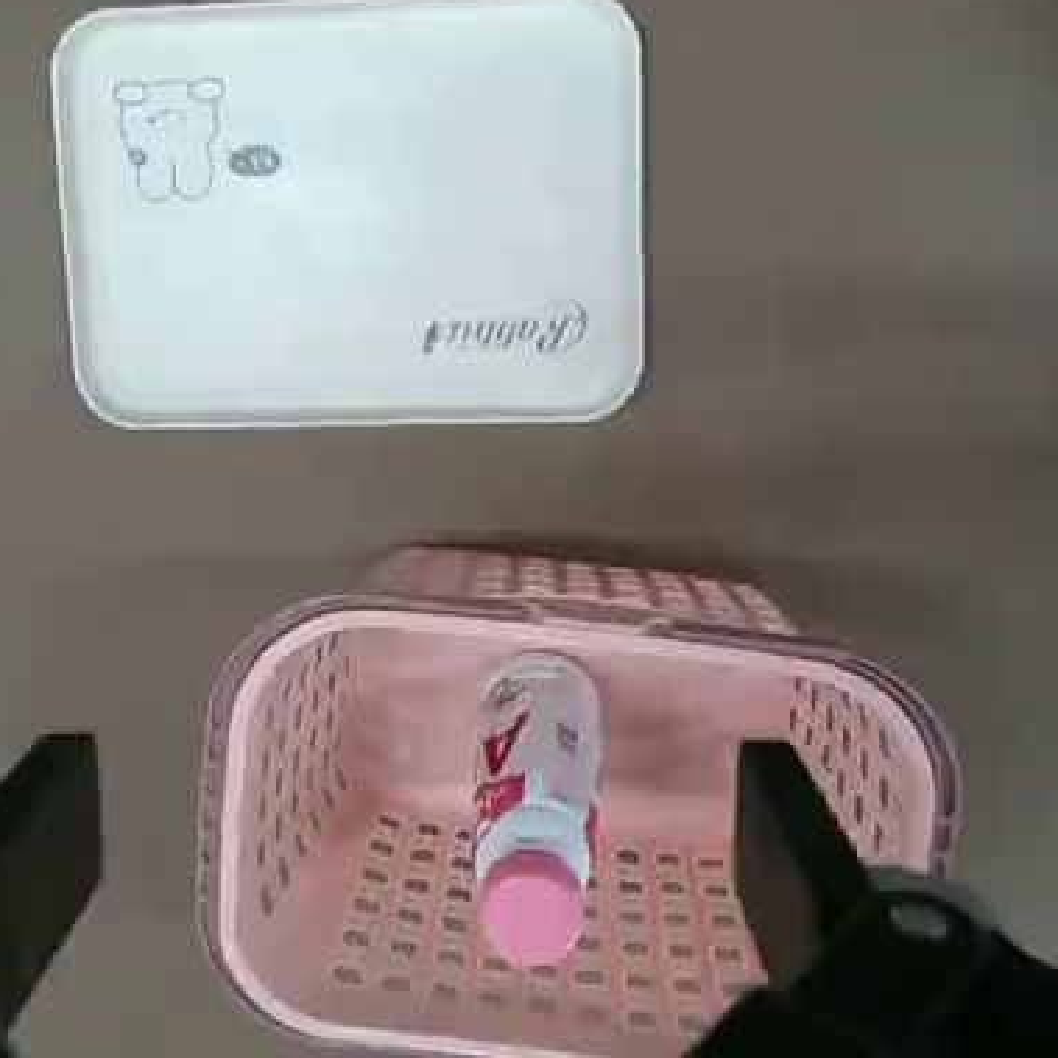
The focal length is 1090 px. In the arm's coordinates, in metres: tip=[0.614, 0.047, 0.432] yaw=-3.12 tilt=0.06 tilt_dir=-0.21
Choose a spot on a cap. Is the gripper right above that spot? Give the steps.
Cap: at (529, 903)
Going straight down, the gripper lands at: (528, 407)
Error right in the picture ≈ 0.006 m
Error up in the picture ≈ -0.163 m
Picture right, in the arm's axes = (cos(yaw), sin(yaw)) = (cos(-3.12), sin(-3.12)) = (-1.000, -0.022)
Picture up, in the arm's axes = (-sin(yaw), cos(yaw)) = (0.022, -1.000)
Move = error right × picture right + error up × picture up = 0.006 × (-1.000, -0.022) + (-0.163) × (0.022, -1.000) = (-0.010, 0.163) m
Goal = tip + move = (0.614, 0.047) + (-0.010, 0.163) = (0.604, 0.210) m
Distance to move = √((-0.010)² + 0.163²) = 0.163 m
Lined up (within 0.02 m)? 0.163 ≥ 0.02, so no
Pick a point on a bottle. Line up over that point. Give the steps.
Bottle: at (537, 785)
Going straight down, the gripper lands at: (528, 407)
Error right in the picture ≈ 0.008 m
Error up in the picture ≈ -0.141 m
Picture right, in the arm's axes = (cos(yaw), sin(yaw)) = (cos(-3.12), sin(-3.12)) = (-1.000, -0.022)
Picture up, in the arm's axes = (-sin(yaw), cos(yaw)) = (0.022, -1.000)
Move = error right × picture right + error up × picture up = 0.008 × (-1.000, -0.022) + (-0.141) × (0.022, -1.000) = (-0.011, 0.141) m
Goal = tip + move = (0.614, 0.047) + (-0.011, 0.141) = (0.603, 0.188) m
Distance to move = √((-0.011)² + 0.141²) = 0.141 m
Lined up to begin with (within 0.02 m)? 0.141 ≥ 0.02, so no
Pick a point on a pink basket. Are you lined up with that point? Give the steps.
Pink basket: at (339, 891)
Going straight down, the gripper lands at: (528, 407)
Error right in the picture ≈ -0.092 m
Error up in the picture ≈ -0.235 m
Picture right, in the arm's axes = (cos(yaw), sin(yaw)) = (cos(-3.12), sin(-3.12)) = (-1.000, -0.022)
Picture up, in the arm's axes = (-sin(yaw), cos(yaw)) = (0.022, -1.000)
Move = error right × picture right + error up × picture up = -0.092 × (-1.000, -0.022) + (-0.235) × (0.022, -1.000) = (0.087, 0.237) m
Goal = tip + move = (0.614, 0.047) + (0.087, 0.237) = (0.701, 0.284) m
Distance to move = √(0.087² + 0.237²) = 0.252 m
Lined up (within 0.02 m)? 0.252 ≥ 0.02, so no
